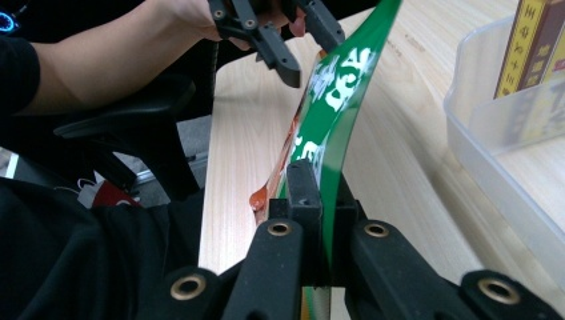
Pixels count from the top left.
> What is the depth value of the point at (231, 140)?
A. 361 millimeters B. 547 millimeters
A.
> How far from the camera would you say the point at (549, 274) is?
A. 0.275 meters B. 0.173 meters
B.
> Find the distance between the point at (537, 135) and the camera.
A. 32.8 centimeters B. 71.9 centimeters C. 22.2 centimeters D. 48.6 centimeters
C.
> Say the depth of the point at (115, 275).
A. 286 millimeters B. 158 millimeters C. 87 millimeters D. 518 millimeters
A.
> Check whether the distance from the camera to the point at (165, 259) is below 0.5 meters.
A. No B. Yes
B.
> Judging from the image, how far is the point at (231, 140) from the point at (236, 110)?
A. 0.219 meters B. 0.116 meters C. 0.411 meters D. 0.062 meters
D.
